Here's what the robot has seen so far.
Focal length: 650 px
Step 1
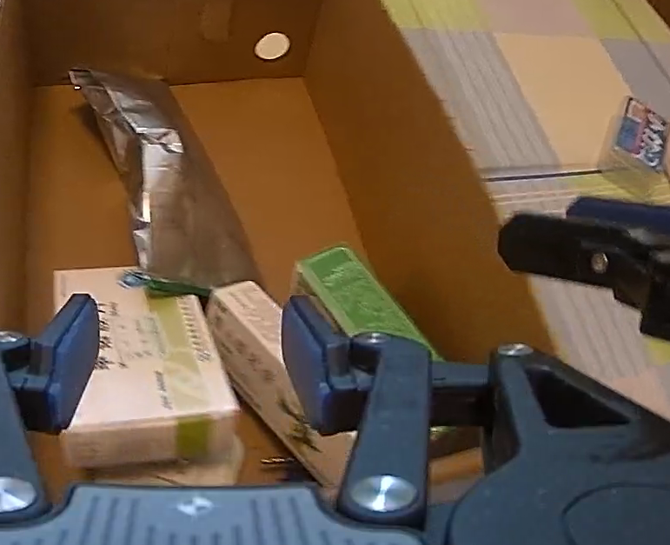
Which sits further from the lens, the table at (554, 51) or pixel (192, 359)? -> the table at (554, 51)
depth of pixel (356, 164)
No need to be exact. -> 41 centimetres
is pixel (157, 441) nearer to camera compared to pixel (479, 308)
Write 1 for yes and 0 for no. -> 1
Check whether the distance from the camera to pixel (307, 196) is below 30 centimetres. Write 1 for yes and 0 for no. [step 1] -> 0
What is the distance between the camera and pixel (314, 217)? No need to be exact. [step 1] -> 42 centimetres
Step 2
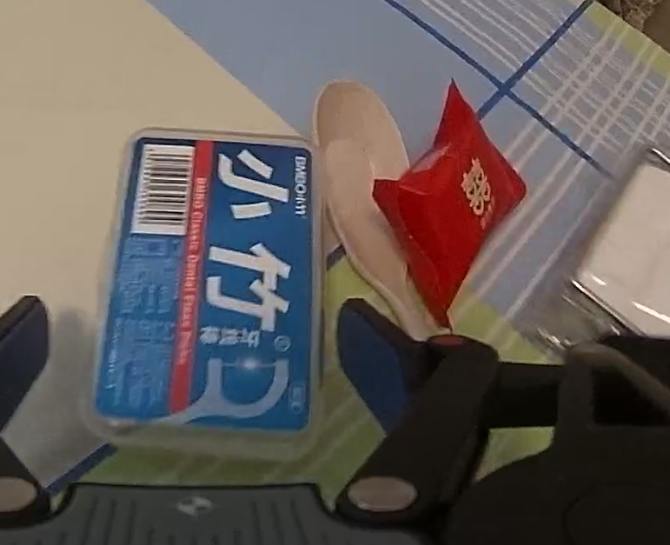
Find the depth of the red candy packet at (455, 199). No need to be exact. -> 18 centimetres
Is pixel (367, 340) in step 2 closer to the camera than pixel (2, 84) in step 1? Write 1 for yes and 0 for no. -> 1
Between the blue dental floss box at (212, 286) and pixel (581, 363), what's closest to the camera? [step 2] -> pixel (581, 363)
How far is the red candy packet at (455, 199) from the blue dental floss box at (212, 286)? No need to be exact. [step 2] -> 7 centimetres
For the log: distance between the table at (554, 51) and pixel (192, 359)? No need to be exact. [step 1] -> 49 centimetres
